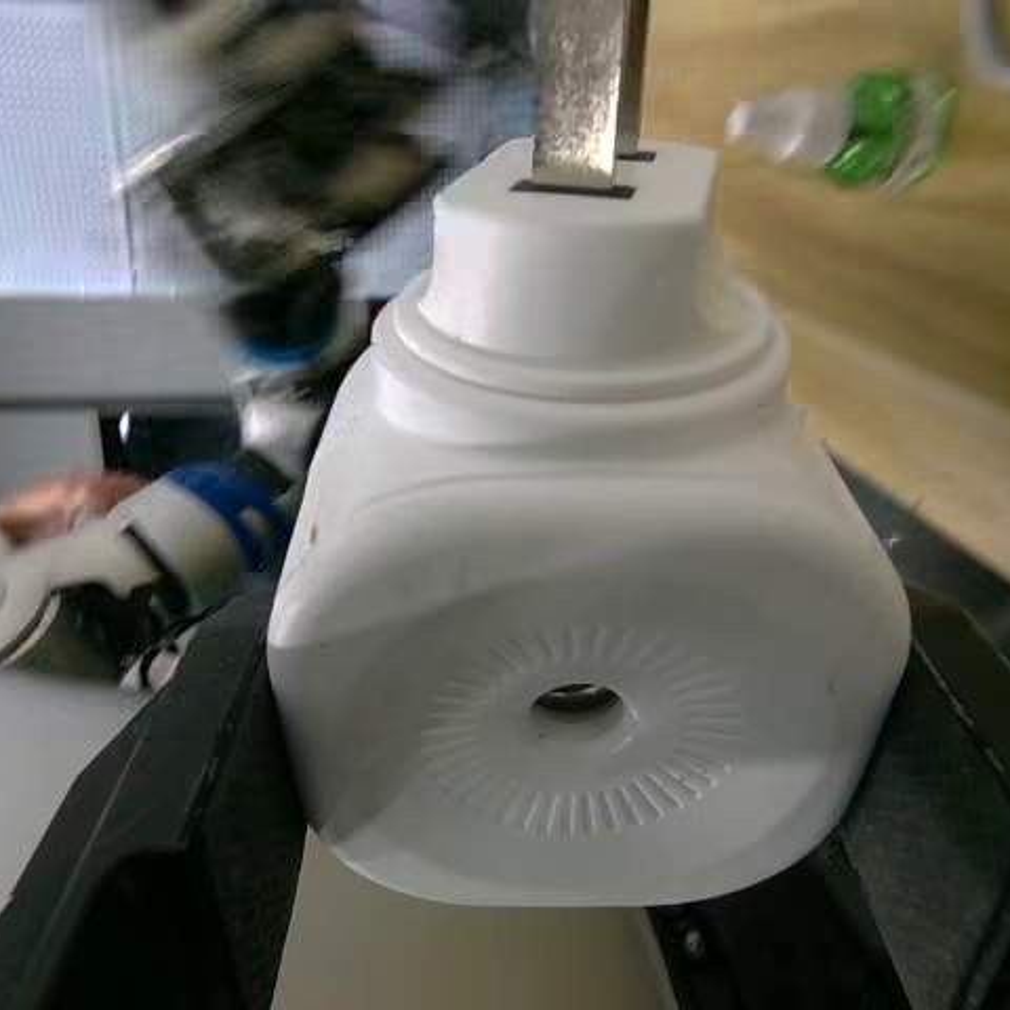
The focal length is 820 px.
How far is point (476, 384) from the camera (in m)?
0.066
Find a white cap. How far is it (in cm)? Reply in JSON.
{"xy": [798, 125], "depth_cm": 31.6}
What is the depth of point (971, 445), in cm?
30.8
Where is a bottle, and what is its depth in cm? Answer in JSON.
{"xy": [874, 131], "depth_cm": 31.7}
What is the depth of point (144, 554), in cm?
34.6
